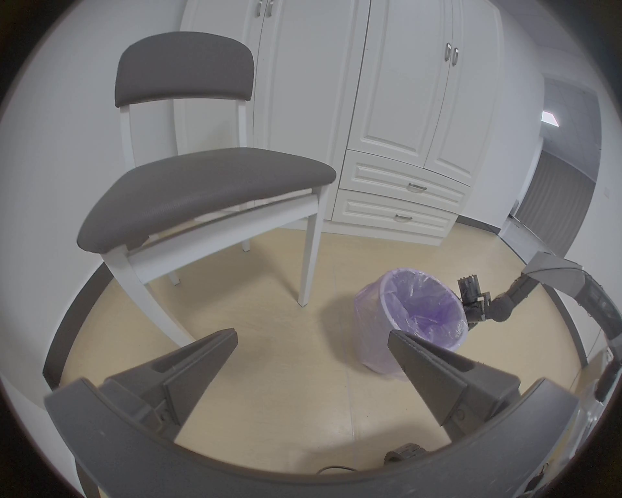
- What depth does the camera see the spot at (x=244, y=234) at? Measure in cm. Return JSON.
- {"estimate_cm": 23}
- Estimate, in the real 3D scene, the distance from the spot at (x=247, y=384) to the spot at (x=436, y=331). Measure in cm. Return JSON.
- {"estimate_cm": 49}
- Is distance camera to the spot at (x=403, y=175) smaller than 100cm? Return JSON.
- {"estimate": true}
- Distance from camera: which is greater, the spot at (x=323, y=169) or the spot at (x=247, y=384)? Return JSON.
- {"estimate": "spot at (x=247, y=384)"}
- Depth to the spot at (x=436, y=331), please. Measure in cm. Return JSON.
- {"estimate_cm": 33}
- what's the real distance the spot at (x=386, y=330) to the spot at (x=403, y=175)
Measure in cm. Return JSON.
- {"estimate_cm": 72}
